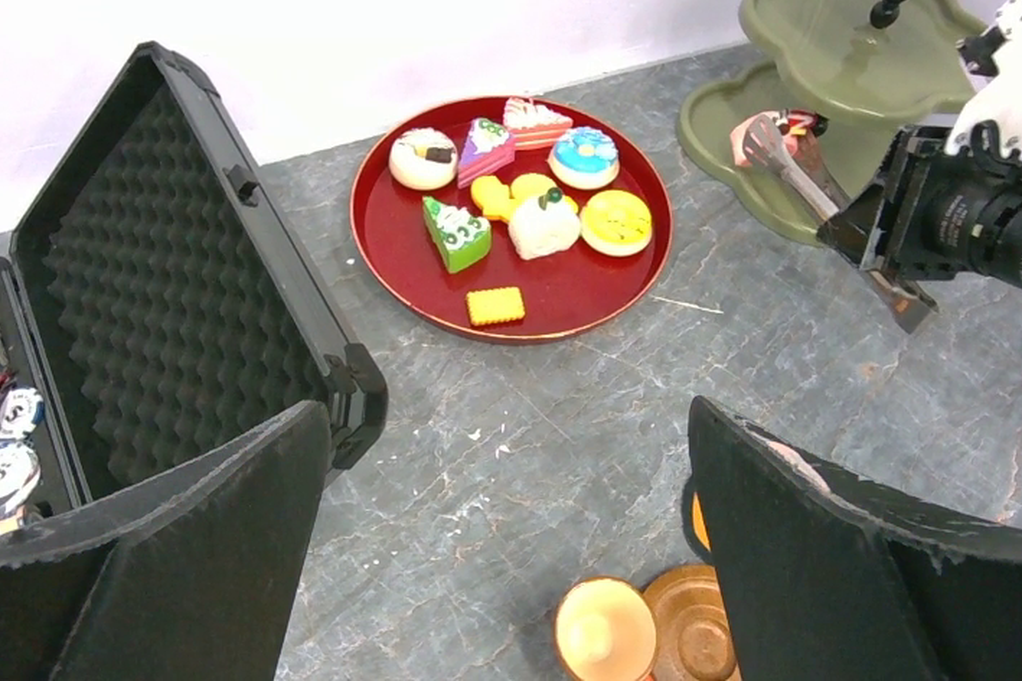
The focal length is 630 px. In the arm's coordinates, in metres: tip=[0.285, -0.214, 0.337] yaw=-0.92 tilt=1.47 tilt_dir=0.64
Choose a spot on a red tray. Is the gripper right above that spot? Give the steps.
Red tray: at (583, 284)
Spot straight below the gripper: (476, 630)
Offset right in the image ≈ 0.091 m
Offset up in the image ≈ 0.286 m
Image right, in the arm's axes = (cos(yaw), sin(yaw)) = (cos(-0.92), sin(-0.92)) = (0.606, -0.796)
Image up, in the arm's axes = (-sin(yaw), cos(yaw)) = (0.796, 0.606)
Move = offset right × image right + offset up × image up = 0.091 × (0.606, -0.796) + 0.286 × (0.796, 0.606) = (0.283, 0.101) m
New position = tip + move = (0.285, -0.214) + (0.283, 0.101) = (0.568, -0.113) m
Distance to move = √(0.283² + 0.101²) = 0.300 m
Lined up (within 0.02 m)? 0.300 ≥ 0.02, so no
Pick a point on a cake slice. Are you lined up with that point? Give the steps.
Cake slice: at (460, 233)
Spot straight below the gripper: (476, 630)
Offset right in the image ≈ -0.021 m
Offset up in the image ≈ 0.310 m
Image right, in the arm's axes = (cos(yaw), sin(yaw)) = (cos(-0.92), sin(-0.92)) = (0.606, -0.796)
Image up, in the arm's axes = (-sin(yaw), cos(yaw)) = (0.796, 0.606)
Move = offset right × image right + offset up × image up = -0.021 × (0.606, -0.796) + 0.310 × (0.796, 0.606) = (0.234, 0.205) m
New position = tip + move = (0.285, -0.214) + (0.234, 0.205) = (0.519, -0.009) m
Distance to move = √(0.234² + 0.205²) = 0.311 m
Lined up (within 0.02 m)? 0.311 ≥ 0.02, so no
